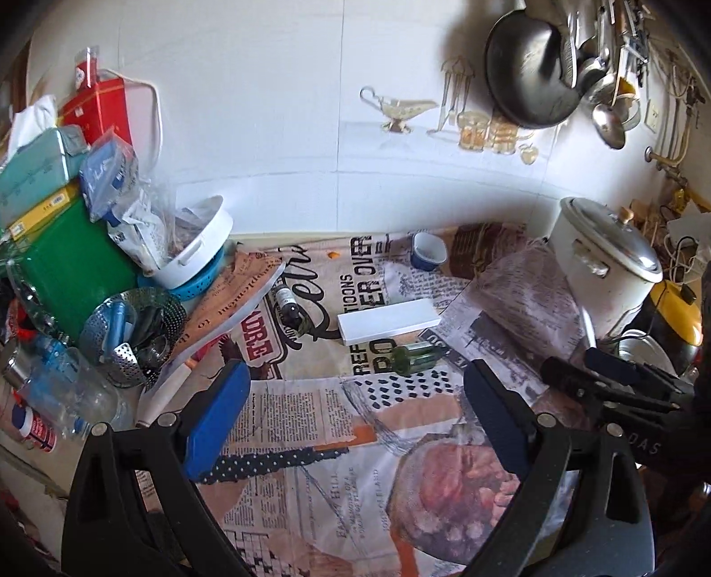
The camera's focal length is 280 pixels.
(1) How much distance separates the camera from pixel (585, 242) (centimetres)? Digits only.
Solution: 31.0
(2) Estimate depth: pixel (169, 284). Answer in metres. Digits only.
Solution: 0.362
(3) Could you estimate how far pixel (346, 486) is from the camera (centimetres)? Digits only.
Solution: 24.6
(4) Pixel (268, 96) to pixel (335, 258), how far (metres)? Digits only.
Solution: 0.326
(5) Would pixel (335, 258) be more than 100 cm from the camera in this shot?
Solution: No.
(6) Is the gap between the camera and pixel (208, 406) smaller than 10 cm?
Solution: Yes.
